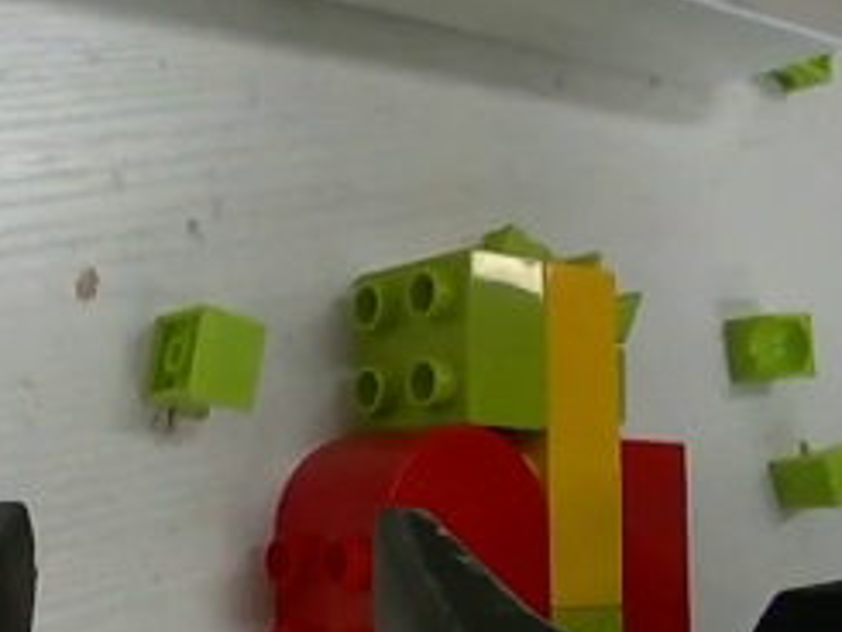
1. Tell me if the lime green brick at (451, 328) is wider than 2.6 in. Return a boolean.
False
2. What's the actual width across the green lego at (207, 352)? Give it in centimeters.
~1.9 cm
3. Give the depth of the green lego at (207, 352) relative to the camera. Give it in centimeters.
~22.5 cm
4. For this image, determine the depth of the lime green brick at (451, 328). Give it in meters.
~0.241 m
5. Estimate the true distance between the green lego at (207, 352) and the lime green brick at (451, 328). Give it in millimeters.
~46 mm
